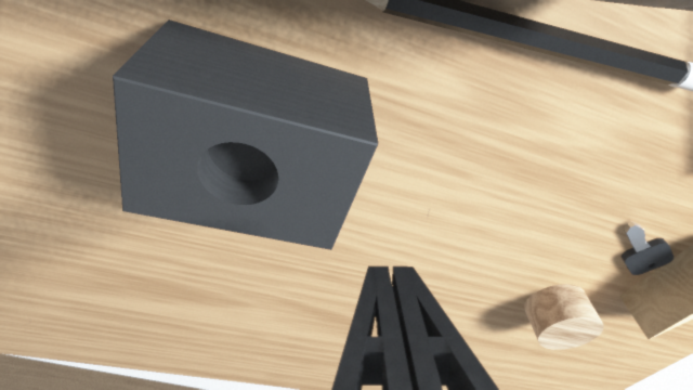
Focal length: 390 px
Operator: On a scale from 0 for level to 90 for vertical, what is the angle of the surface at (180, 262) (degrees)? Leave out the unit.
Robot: 0
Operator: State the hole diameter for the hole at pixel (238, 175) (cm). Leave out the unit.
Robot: 2.2
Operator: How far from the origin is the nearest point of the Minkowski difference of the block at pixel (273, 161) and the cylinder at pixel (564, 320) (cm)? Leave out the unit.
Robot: 14.0
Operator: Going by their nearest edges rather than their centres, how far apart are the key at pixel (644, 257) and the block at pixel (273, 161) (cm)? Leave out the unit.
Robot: 14.0
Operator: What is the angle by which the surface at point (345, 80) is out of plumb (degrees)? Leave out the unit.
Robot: 0
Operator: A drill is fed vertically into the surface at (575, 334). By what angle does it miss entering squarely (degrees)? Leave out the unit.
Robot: 0
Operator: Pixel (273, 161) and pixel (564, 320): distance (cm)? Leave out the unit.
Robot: 17.7
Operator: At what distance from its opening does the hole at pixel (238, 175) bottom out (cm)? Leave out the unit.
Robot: 1.1
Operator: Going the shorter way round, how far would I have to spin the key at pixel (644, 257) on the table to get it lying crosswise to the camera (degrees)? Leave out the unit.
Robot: 50
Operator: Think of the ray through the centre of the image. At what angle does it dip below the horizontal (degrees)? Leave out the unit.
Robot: 49
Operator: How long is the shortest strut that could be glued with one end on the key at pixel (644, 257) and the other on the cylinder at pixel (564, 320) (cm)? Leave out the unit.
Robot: 2.4
